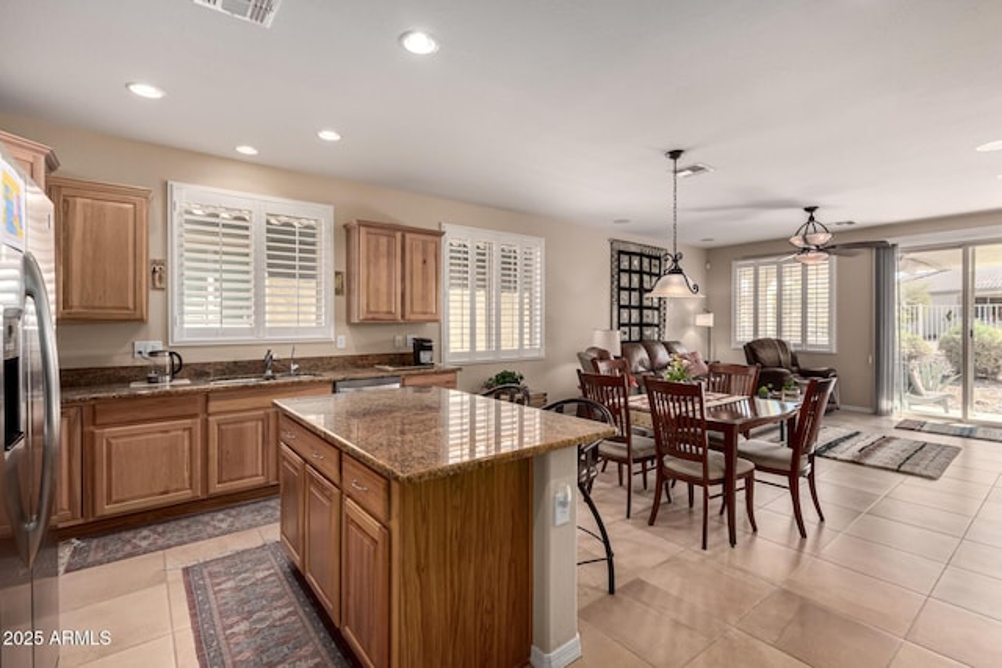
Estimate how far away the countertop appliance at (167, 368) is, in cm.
370.3
